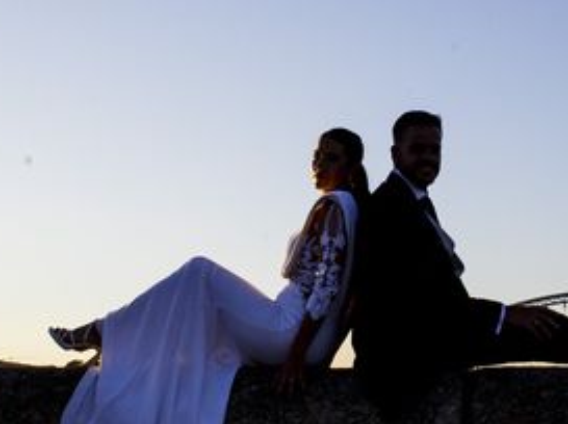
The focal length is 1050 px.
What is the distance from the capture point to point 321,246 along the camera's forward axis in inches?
166

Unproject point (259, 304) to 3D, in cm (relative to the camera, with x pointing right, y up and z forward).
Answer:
(-10, -36, 407)

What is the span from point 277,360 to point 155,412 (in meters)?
0.52

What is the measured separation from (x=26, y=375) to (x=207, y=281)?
0.77 m

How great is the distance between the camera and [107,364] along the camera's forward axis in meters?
3.93

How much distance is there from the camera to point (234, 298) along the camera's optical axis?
4056mm

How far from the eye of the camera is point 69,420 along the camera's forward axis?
3.86m

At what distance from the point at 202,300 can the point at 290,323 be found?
34 centimetres

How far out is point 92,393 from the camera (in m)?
3.89

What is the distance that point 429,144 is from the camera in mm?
4277

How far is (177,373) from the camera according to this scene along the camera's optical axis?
3901 millimetres

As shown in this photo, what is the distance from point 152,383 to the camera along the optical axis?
12.6 feet

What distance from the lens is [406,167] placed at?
14.1 feet

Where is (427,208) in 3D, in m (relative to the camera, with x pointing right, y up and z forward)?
(0.58, 0.01, 4.25)

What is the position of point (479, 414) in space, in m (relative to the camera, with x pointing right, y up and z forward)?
(0.70, -0.73, 3.71)
